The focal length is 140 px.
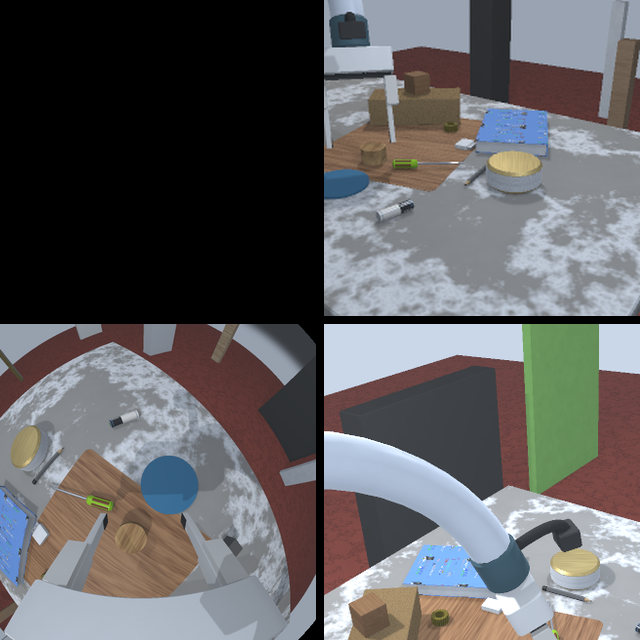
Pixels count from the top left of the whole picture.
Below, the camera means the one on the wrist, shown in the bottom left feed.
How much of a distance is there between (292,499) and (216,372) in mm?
2054

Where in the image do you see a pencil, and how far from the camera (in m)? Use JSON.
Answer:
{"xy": [46, 466], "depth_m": 0.183}

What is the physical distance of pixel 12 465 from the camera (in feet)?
0.577

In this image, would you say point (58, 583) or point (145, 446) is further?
point (145, 446)

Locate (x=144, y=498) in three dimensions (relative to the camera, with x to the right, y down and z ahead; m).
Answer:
(-0.018, 0.024, 0.200)

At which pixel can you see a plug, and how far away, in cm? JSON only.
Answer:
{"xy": [39, 533], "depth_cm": 16.3}

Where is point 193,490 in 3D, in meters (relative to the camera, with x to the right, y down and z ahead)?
(0.056, 0.013, 0.212)

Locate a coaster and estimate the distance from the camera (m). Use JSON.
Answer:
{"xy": [169, 484], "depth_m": 0.208}

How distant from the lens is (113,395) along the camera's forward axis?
22.5 cm

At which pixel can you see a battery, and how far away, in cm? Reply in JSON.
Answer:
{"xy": [123, 419], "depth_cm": 20.6}

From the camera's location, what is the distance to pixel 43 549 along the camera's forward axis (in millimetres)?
166

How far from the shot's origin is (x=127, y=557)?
187 millimetres

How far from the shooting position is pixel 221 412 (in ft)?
4.273

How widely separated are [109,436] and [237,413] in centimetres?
171.5

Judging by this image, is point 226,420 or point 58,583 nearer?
point 58,583

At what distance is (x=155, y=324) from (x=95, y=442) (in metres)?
1.869

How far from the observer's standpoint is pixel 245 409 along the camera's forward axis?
1.380 m

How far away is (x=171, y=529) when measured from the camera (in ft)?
0.664

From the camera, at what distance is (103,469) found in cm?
20.2

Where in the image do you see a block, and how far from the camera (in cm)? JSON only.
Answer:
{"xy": [233, 545], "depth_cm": 18.4}

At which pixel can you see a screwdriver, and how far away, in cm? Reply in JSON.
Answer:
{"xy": [92, 500], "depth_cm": 17.9}

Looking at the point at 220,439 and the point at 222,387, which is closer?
the point at 220,439

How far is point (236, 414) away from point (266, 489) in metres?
0.917
